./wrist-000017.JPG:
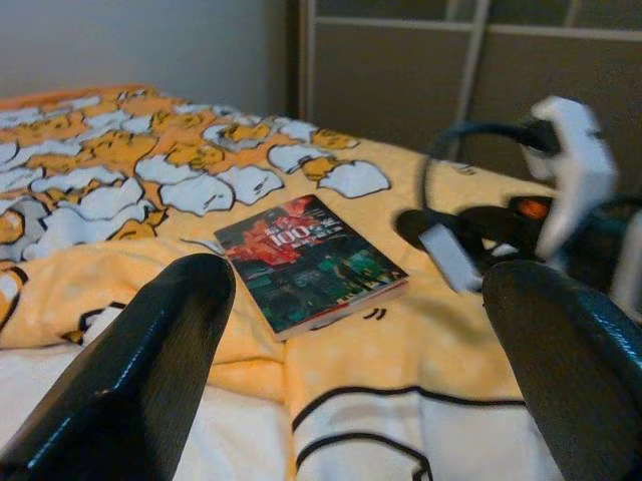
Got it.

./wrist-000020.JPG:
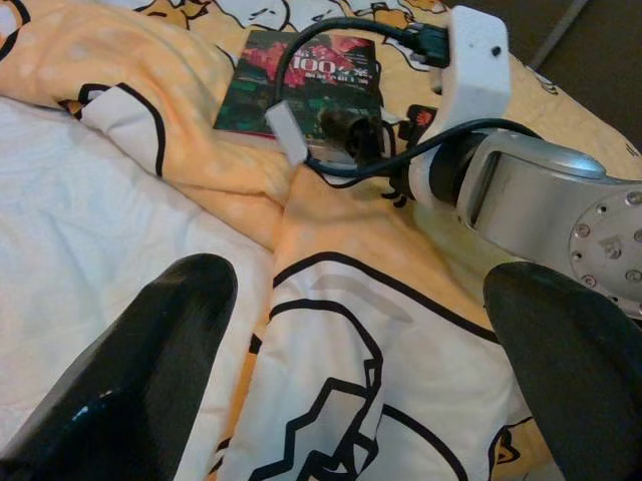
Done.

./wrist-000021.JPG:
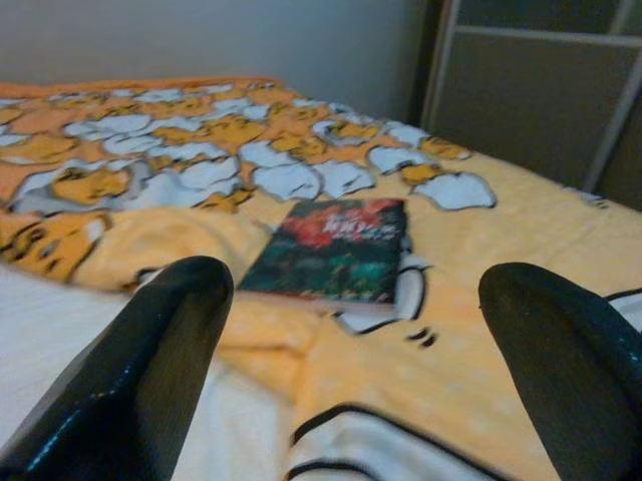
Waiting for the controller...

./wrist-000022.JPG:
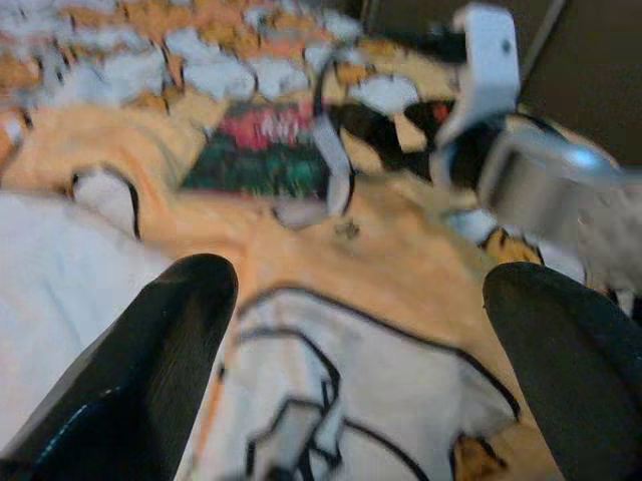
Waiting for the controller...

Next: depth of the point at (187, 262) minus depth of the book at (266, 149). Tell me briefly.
-33.6 centimeters.
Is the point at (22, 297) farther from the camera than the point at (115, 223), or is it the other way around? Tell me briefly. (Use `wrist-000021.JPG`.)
The point at (115, 223).
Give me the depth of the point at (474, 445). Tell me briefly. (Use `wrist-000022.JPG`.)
About 32.4 centimeters.
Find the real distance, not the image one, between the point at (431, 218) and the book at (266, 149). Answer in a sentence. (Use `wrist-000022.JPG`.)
It's about 18.5 centimeters.
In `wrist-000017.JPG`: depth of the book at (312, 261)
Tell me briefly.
Depth: 41.9 centimeters.
